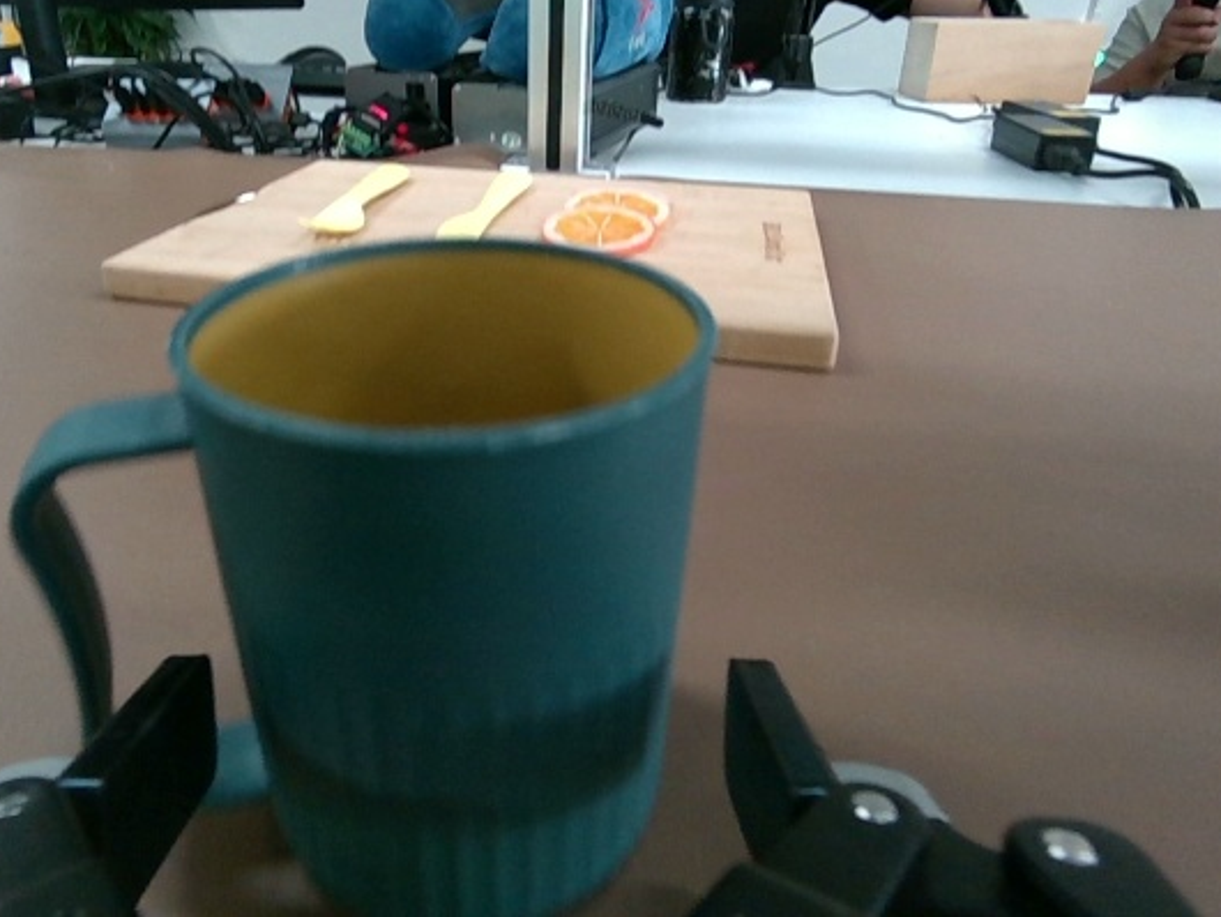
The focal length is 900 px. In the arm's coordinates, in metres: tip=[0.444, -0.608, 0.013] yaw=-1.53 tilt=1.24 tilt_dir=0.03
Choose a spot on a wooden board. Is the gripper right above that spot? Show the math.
Wooden board: at (740, 243)
Where the gripper would land: (471, 789)
Error right in the picture ≈ 0.119 m
Error up in the picture ≈ 0.312 m
Picture right, in the arm's axes = (cos(yaw), sin(yaw)) = (cos(-1.53), sin(-1.53)) = (0.041, -0.999)
Picture up, in the arm's axes = (-sin(yaw), cos(yaw)) = (0.999, 0.041)
Move = error right · picture right + error up · picture up = 0.119 · (0.041, -0.999) + 0.312 · (0.999, 0.041) = (0.317, -0.106) m
Goal = tip + move = (0.444, -0.608) + (0.317, -0.106) = (0.761, -0.714) m
Distance to move = √(0.317² + (-0.106)²) = 0.334 m
Lined up (within 0.02 m)? 0.334 ≥ 0.02, so no
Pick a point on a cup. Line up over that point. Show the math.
Cup: at (464, 503)
Where the gripper would land: (471, 789)
Error right in the picture ≈ 0.003 m
Error up in the picture ≈ -0.035 m, after correcting for the viewing angle (in raw pixels, the point is above the landing spot)
Picture right, in the arm's axes = (cos(yaw), sin(yaw)) = (cos(-1.53), sin(-1.53)) = (0.041, -0.999)
Picture up, in the arm's axes = (-sin(yaw), cos(yaw)) = (0.999, 0.041)
Move = error right · picture right + error up · picture up = 0.003 · (0.041, -0.999) + (-0.035) · (0.999, 0.041) = (-0.035, -0.004) m
Goal = tip + move = (0.444, -0.608) + (-0.035, -0.004) = (0.409, -0.612) m
Distance to move = √((-0.035)² + (-0.004)²) = 0.035 m
Lined up already (within 0.02 m)? 0.035 ≥ 0.02, so no
